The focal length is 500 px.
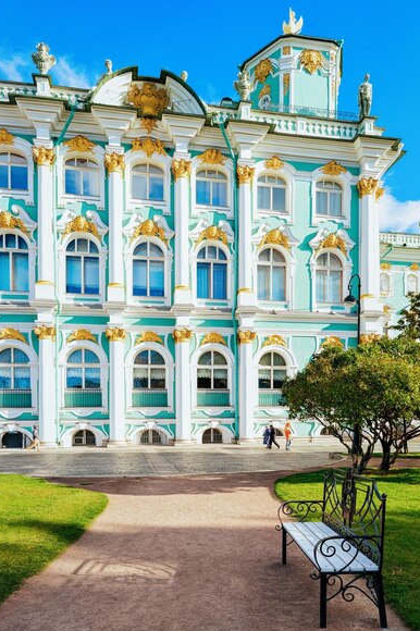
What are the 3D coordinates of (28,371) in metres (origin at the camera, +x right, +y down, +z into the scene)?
(-9.04, 2.79, 25.29)

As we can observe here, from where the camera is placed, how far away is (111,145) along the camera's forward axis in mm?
25619

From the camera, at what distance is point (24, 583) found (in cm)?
718

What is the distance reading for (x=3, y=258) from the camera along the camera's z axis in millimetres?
25317

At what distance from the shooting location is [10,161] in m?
25.3

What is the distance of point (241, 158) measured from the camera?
87.5 ft

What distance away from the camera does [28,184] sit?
1002 inches

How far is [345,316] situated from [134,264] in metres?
12.0

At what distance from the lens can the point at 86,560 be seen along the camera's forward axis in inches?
324

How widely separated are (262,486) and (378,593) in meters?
8.85

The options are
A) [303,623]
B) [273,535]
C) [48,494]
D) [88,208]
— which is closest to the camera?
[303,623]

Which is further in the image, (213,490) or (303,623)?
(213,490)

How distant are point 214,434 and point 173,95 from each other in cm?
1822

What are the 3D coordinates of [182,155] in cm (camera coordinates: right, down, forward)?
(-145, -842, 2628)

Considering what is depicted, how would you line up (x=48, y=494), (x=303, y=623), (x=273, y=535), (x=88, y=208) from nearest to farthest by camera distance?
(x=303, y=623) < (x=273, y=535) < (x=48, y=494) < (x=88, y=208)

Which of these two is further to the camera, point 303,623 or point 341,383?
point 341,383

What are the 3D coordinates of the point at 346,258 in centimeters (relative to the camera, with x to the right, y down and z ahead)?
(780, -326, 2862)

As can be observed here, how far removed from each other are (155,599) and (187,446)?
18.9 m

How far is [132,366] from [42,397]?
4547 mm

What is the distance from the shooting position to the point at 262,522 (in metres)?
10.6

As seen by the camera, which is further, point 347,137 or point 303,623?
point 347,137

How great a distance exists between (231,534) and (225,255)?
1901cm

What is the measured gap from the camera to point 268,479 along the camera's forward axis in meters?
16.0
